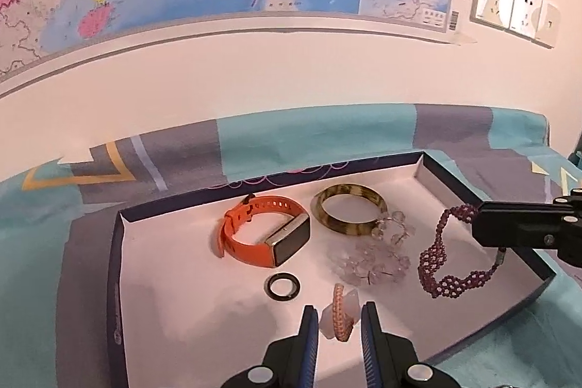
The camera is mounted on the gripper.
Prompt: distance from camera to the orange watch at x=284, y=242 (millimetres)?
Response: Around 216mm.

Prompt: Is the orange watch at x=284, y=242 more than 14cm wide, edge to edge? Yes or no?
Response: No.

